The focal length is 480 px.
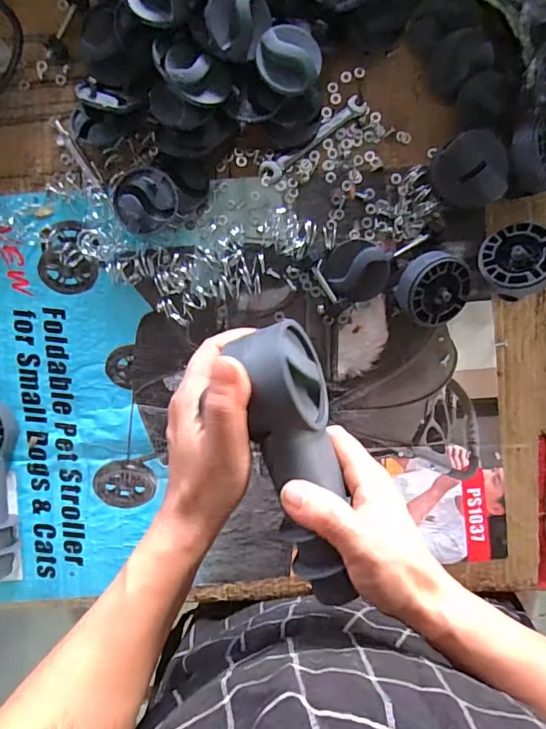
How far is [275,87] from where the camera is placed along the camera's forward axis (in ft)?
1.367

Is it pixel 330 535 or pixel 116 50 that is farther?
pixel 116 50

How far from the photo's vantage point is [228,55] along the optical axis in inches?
15.99

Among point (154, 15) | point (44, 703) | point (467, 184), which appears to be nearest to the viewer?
point (44, 703)

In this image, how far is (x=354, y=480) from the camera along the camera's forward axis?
0.956 ft

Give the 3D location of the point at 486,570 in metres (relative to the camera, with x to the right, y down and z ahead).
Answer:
(0.210, 0.202, 0.473)

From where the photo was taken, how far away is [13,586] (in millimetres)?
465

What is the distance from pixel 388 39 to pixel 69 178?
32.7 centimetres

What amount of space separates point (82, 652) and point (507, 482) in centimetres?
39.4

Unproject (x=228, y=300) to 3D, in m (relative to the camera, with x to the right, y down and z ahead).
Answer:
(-0.043, -0.061, 0.458)

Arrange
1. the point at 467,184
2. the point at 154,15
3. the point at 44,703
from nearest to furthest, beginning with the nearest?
the point at 44,703
the point at 154,15
the point at 467,184

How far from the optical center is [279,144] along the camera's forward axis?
1.476ft

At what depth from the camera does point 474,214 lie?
18.45 inches

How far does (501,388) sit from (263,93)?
352mm

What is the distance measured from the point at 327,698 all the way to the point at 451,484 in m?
0.315

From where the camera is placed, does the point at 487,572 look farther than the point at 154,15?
Yes

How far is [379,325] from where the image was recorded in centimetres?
46.3

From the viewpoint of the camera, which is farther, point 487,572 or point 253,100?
point 487,572

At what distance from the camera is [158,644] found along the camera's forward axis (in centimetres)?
27.8

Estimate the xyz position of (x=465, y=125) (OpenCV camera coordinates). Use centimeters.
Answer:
(17.6, -21.8, 43.9)

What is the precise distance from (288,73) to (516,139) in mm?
209

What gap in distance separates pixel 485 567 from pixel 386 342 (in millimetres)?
242

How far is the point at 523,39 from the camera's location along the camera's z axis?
42.2 cm
